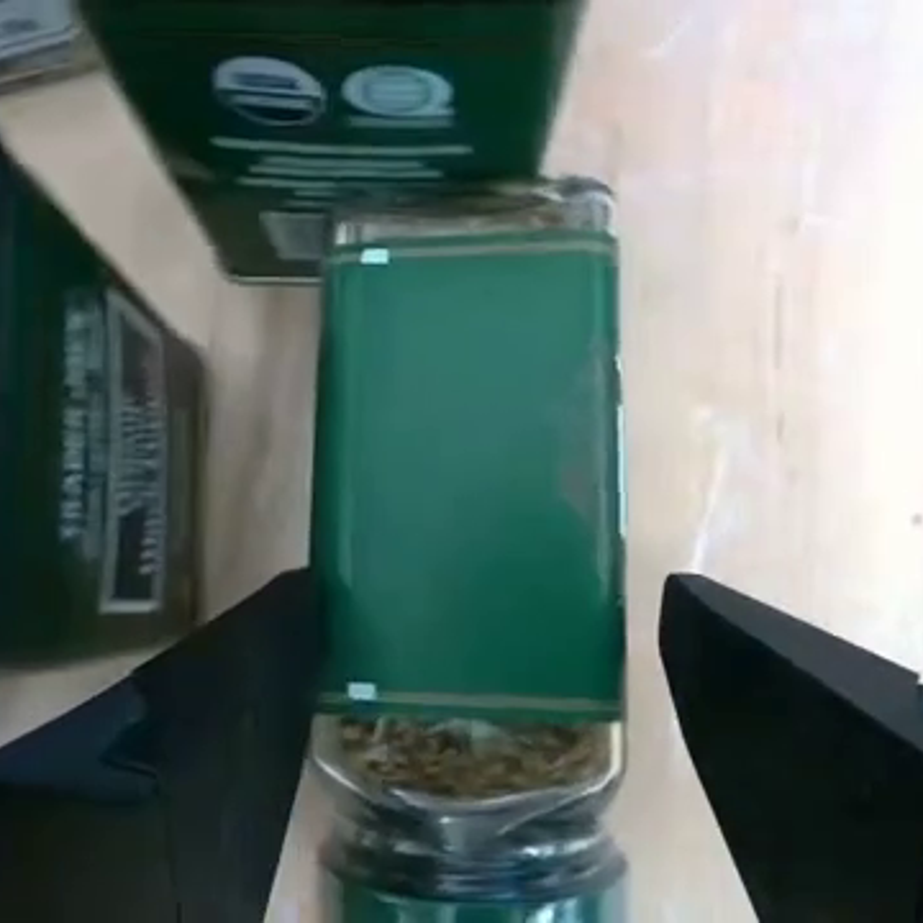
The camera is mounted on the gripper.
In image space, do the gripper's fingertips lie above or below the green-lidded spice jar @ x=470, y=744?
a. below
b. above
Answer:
b
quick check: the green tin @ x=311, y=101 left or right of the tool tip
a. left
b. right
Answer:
a
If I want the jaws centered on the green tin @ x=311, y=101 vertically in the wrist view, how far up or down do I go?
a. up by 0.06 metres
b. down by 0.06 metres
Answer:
a
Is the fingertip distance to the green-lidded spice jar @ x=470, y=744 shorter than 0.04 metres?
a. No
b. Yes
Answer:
b
